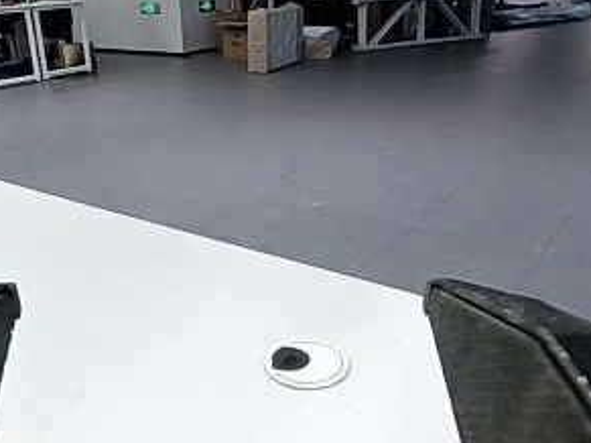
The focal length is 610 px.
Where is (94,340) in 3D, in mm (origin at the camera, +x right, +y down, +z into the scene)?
(-153, 91, 450)

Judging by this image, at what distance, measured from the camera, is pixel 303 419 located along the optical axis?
374 mm

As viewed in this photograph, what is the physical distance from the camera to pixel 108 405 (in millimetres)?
380

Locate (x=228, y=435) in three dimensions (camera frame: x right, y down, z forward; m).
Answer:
(-0.039, 0.128, 0.357)

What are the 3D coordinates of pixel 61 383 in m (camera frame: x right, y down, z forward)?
(-0.160, 0.111, 0.401)

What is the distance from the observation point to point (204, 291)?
20.66 inches

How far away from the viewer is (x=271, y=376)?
1.354 feet

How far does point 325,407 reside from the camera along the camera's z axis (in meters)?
0.387

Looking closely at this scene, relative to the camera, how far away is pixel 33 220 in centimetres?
67.7

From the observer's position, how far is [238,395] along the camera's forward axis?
395 millimetres

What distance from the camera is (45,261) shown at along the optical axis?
58.0cm

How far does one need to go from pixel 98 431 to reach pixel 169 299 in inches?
6.51

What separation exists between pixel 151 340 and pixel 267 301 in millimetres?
104

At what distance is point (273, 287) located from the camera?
1.739 feet

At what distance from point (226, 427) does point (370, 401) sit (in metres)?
0.093
